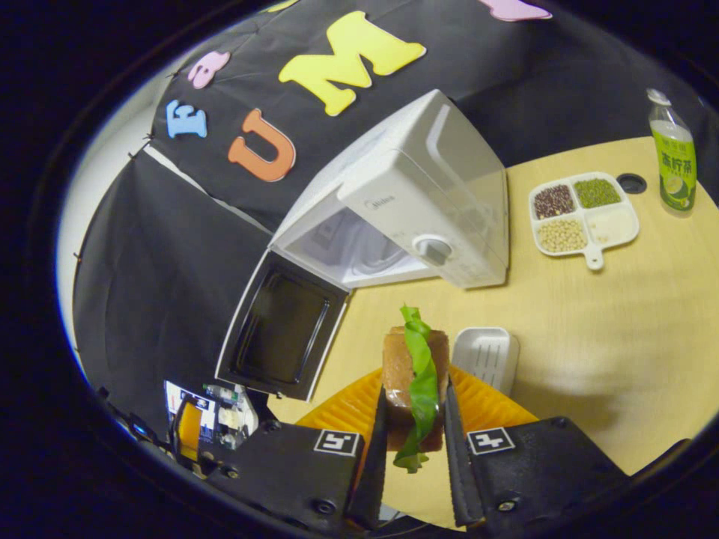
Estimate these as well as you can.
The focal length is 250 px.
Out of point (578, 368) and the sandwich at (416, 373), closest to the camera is the sandwich at (416, 373).
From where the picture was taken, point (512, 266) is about 33 centimetres away.
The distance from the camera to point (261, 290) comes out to 48 centimetres.
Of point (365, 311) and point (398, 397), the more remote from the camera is point (365, 311).
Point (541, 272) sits 28 centimetres from the camera.
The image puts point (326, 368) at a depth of 54 centimetres.
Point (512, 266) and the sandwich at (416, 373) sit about 32 centimetres from each other.
